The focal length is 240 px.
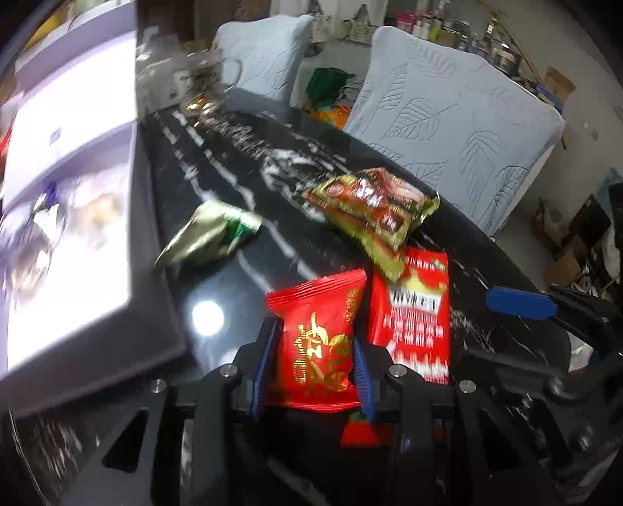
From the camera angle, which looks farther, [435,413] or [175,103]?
[175,103]

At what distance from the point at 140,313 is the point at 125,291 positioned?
0.01 meters

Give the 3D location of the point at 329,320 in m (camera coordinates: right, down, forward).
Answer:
(0.008, 0.024, 0.099)

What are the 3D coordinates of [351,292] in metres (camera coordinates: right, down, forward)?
(0.019, 0.013, 0.108)

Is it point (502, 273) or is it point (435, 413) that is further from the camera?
point (502, 273)

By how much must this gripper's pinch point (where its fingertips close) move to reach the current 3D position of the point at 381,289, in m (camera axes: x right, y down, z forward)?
(0.043, -0.019, 0.009)

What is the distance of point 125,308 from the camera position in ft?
0.22

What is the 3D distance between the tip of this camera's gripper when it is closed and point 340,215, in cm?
7.1

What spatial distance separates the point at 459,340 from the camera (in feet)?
0.44

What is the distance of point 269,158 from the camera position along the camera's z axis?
227mm

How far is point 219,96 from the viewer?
299 mm

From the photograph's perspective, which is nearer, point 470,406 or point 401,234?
point 470,406

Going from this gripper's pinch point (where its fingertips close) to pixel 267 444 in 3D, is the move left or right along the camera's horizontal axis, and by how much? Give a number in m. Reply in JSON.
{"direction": "left", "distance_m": 0.021}

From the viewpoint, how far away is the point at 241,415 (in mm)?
63

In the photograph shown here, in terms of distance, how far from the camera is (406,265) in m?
0.15

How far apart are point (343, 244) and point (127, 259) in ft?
0.45

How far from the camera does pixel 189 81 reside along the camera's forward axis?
24.0 cm

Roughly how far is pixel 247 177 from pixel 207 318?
13.5cm

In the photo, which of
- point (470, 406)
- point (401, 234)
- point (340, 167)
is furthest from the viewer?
point (340, 167)

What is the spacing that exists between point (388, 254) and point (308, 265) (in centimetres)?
5.2

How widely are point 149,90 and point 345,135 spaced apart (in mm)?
371

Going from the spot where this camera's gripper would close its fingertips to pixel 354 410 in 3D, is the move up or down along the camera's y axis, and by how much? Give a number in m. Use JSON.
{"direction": "down", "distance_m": 0.042}

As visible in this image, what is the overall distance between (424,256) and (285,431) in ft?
0.48

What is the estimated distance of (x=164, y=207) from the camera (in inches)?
6.90

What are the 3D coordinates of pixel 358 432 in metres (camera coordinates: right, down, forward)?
(0.024, 0.085, 0.096)

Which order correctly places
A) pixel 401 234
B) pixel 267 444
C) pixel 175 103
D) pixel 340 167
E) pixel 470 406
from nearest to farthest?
pixel 470 406 < pixel 267 444 < pixel 401 234 < pixel 340 167 < pixel 175 103

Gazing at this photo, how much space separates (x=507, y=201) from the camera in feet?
1.08
